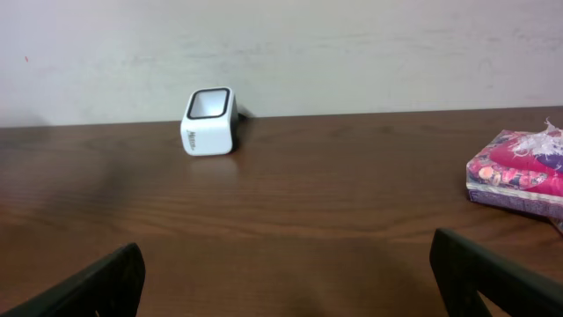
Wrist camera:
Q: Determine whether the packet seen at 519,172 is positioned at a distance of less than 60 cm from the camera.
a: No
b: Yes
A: b: Yes
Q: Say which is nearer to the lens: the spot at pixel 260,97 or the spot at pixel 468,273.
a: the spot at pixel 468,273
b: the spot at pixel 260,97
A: a: the spot at pixel 468,273
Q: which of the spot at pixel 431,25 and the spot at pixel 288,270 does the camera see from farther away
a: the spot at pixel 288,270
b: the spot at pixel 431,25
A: b: the spot at pixel 431,25
